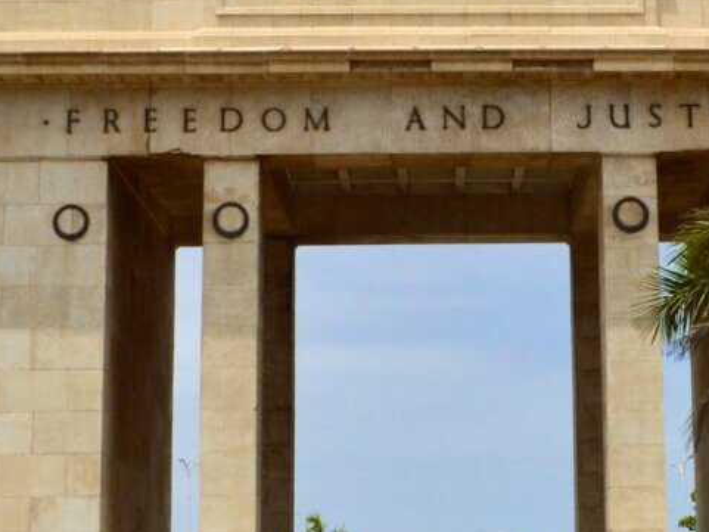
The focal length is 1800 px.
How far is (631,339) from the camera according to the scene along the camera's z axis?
32808mm

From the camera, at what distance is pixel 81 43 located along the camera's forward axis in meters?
34.1

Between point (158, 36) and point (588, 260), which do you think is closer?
point (158, 36)

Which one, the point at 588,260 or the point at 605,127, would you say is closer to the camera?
the point at 605,127

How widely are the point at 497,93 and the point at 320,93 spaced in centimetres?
329

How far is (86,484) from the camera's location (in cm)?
3252

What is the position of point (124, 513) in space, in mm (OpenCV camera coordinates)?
(-4516, 4864, 35964)

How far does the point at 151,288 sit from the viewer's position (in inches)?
1582

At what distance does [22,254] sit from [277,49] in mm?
6027

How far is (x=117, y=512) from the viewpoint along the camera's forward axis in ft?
115

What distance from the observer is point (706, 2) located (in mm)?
34330

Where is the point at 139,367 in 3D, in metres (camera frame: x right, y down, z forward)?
(-4.54, 2.14, 38.49)

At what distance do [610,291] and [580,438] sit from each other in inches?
378

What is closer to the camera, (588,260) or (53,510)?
(53,510)

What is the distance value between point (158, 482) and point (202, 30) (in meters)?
11.4

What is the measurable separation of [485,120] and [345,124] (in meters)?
2.60

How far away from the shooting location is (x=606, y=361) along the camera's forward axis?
3306cm

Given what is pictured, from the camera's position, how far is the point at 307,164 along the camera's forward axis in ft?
113

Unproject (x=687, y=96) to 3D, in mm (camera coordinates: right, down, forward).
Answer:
(6201, -3154, 33303)

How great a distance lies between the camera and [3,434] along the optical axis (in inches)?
1293

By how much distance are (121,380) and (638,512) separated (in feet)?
34.3
